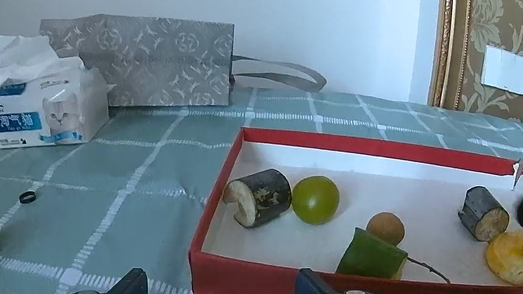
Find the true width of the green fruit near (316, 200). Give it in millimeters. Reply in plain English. To fit around the green fruit near (316, 200), the fingers should spread 35 mm.
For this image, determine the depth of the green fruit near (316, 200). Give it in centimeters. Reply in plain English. The distance between the lens and the green fruit near (316, 200) is 23.9 cm.
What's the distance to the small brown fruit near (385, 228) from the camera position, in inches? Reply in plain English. From the viewpoint of this photo, the small brown fruit near (385, 228) is 8.6 in away.
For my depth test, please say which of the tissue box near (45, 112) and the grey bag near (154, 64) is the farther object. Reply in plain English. Looking at the tissue box near (45, 112) and the grey bag near (154, 64), the one further back is the grey bag.
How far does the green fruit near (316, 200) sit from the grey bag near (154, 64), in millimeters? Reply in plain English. The distance of the grey bag near (154, 64) from the green fruit near (316, 200) is about 337 mm.
